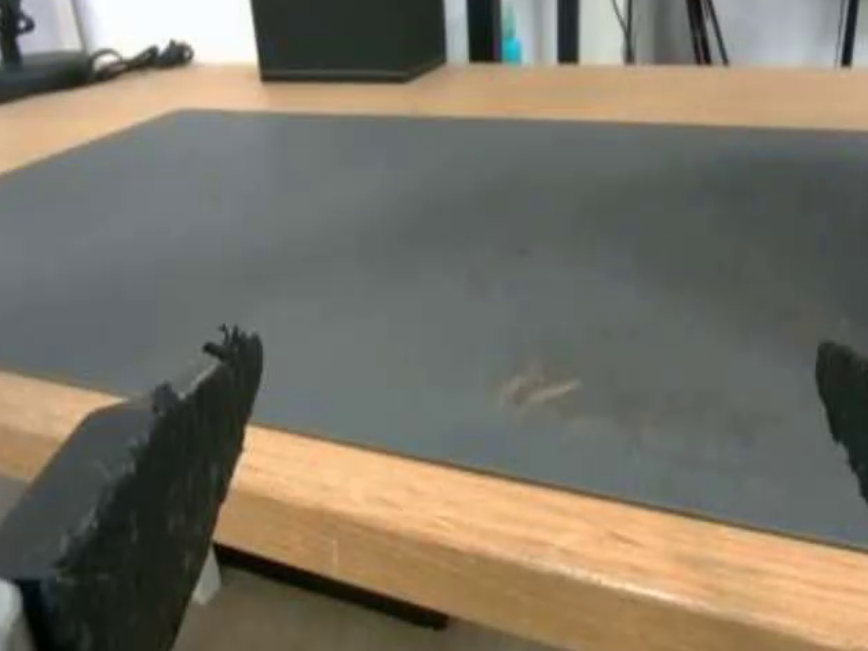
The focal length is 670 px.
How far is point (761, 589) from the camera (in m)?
0.193
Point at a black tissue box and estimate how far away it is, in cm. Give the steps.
Pixel: (350, 21)
Edge pixels: (255, 30), (443, 17)
Apparent size = sqrt((443 - 255)**2 + (30 - 17)**2) = 188 px
True size ~ 22.4 cm
Distance from the camera = focal length * true size / apparent size = 670 * 22.4 / 188 = 79.8 cm
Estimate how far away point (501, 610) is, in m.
0.220
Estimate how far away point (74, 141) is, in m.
0.636
